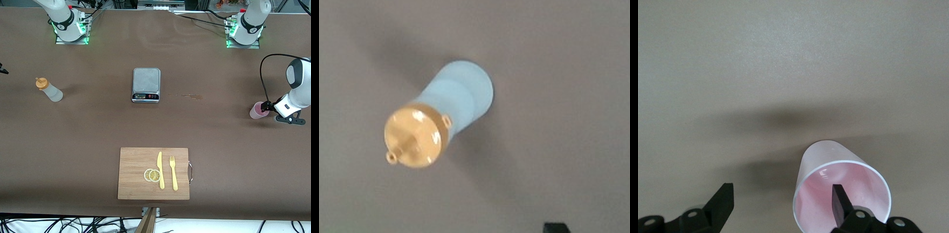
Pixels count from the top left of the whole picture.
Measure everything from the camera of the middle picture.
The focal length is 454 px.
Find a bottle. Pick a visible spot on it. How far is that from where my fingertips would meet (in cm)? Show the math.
Where the fingertips would meet: at (413, 231), depth ≈ 16.4 cm
Bottle: at (438, 118), depth ≈ 38.8 cm
Forward = object depth − fingertip depth = 38.8 − 16.4 = 22.4 cm
Right of the fingertips ≈ 0.7 cm
Down from the fingertips ≈ -1.5 cm
Straight-line distance = √(forward² + right² + down²) = √(22.4² + 0.7² + (-1.5)²) = 22.5 cm
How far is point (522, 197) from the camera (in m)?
0.54
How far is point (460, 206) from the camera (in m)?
0.57
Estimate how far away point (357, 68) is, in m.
0.57
